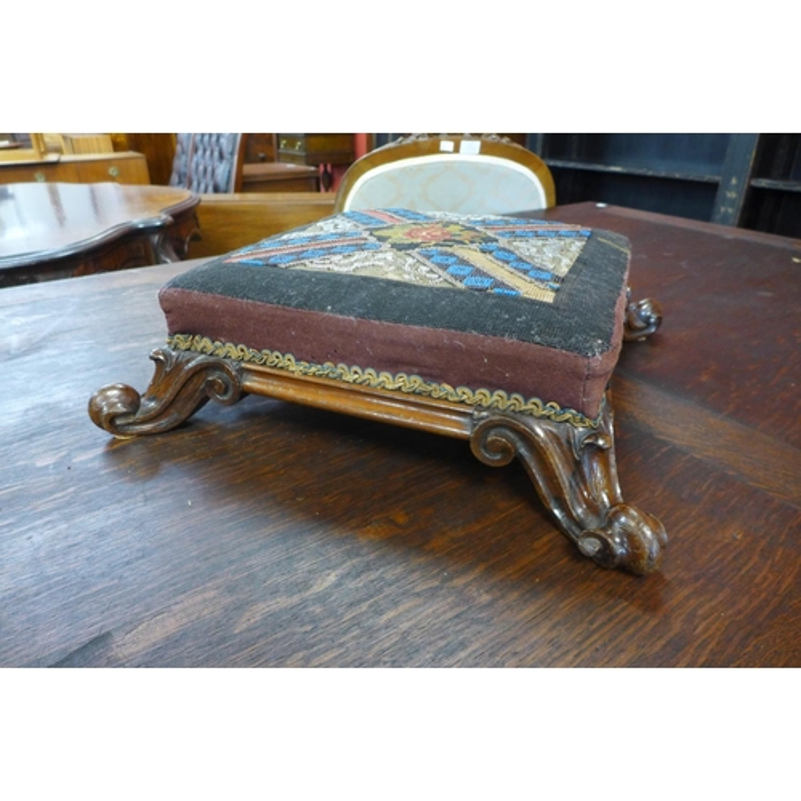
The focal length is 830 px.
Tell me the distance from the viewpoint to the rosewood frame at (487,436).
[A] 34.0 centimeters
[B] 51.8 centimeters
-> B
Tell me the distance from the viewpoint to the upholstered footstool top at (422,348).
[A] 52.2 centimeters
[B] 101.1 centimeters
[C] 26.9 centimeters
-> A
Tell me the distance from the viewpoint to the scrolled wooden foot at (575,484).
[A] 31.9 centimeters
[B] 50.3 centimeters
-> B
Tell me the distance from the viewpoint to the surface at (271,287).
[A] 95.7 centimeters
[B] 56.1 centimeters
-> B
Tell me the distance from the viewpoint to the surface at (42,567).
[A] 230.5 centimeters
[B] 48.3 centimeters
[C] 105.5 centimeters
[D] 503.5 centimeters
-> B
